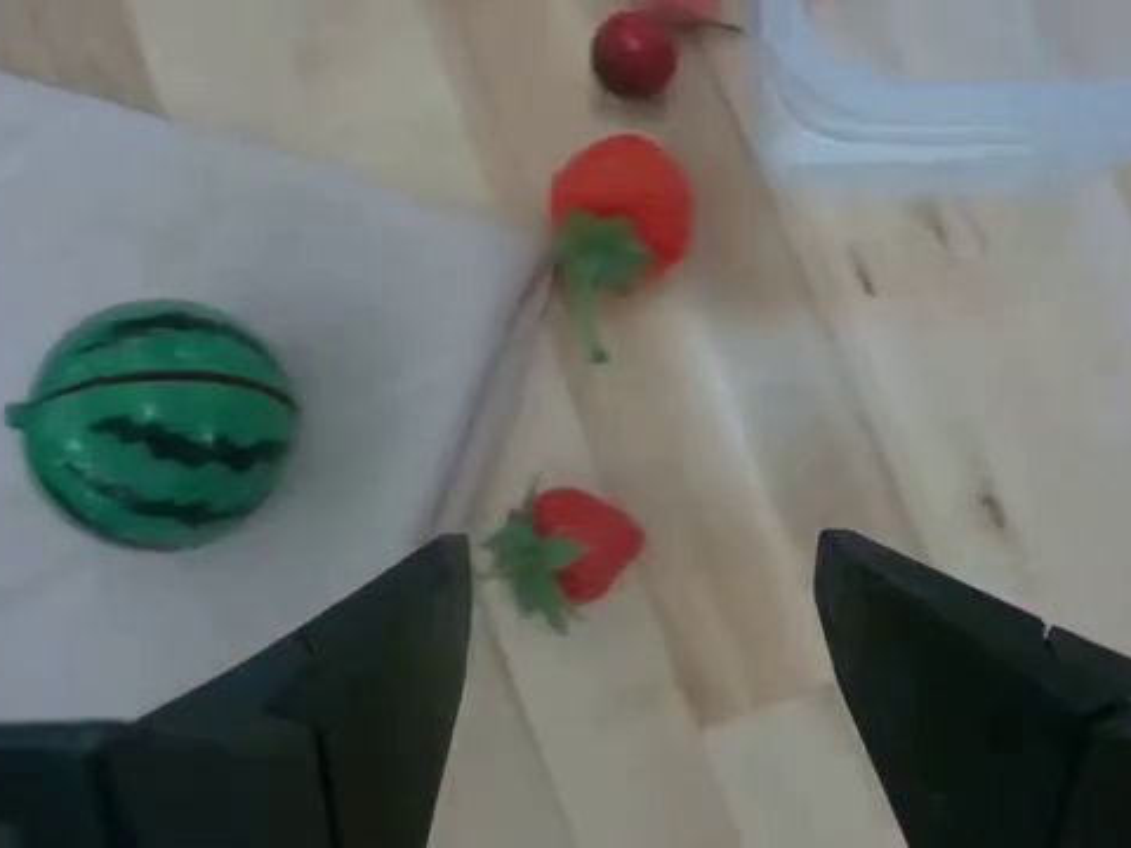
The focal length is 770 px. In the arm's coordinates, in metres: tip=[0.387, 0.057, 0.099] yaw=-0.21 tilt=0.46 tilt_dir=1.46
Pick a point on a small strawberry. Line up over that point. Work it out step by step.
Small strawberry: pixel (566, 547)
Where the gripper would land: (628, 531)
Offset right in the picture ≈ -0.015 m
Offset up in the picture ≈ -0.004 m
Picture right, in the arm's axes = (cos(yaw), sin(yaw)) = (cos(-0.21), sin(-0.21)) = (0.978, -0.208)
Picture up, in the arm's axes = (-sin(yaw), cos(yaw)) = (0.208, 0.978)
Move = offset right × picture right + offset up × picture up = -0.015 × (0.978, -0.208) + (-0.004) × (0.208, 0.978) = (-0.016, -0.001) m
Goal = tip + move = (0.387, 0.057) + (-0.016, -0.001) = (0.371, 0.056) m
Distance to move = √((-0.016)² + (-0.001)²) = 0.016 m
Already lined up (within 0.02 m)? 0.016 < 0.02, so yes
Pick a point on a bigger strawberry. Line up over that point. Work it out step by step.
Bigger strawberry: pixel (618, 208)
Where the gripper would land: (628, 531)
Offset right in the picture ≈ -0.002 m
Offset up in the picture ≈ 0.083 m
Picture right, in the arm's axes = (cos(yaw), sin(yaw)) = (cos(-0.21), sin(-0.21)) = (0.978, -0.208)
Picture up, in the arm's axes = (-sin(yaw), cos(yaw)) = (0.208, 0.978)
Move = offset right × picture right + offset up × picture up = -0.002 × (0.978, -0.208) + 0.083 × (0.208, 0.978) = (0.015, 0.082) m
Goal = tip + move = (0.387, 0.057) + (0.015, 0.082) = (0.402, 0.139) m
Distance to move = √(0.015² + 0.082²) = 0.083 m
Already lined up (within 0.02 m)? 0.083 ≥ 0.02, so no
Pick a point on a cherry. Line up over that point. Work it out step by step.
Cherry: pixel (635, 55)
Where the gripper would land: (628, 531)
Offset right in the picture ≈ 0.002 m
Offset up in the picture ≈ 0.134 m
Picture right, in the arm's axes = (cos(yaw), sin(yaw)) = (cos(-0.21), sin(-0.21)) = (0.978, -0.208)
Picture up, in the arm's axes = (-sin(yaw), cos(yaw)) = (0.208, 0.978)
Move = offset right × picture right + offset up × picture up = 0.002 × (0.978, -0.208) + 0.134 × (0.208, 0.978) = (0.030, 0.131) m
Goal = tip + move = (0.387, 0.057) + (0.030, 0.131) = (0.417, 0.188) m
Distance to move = √(0.030² + 0.131²) = 0.134 m
Already lined up (within 0.02 m)? 0.134 ≥ 0.02, so no
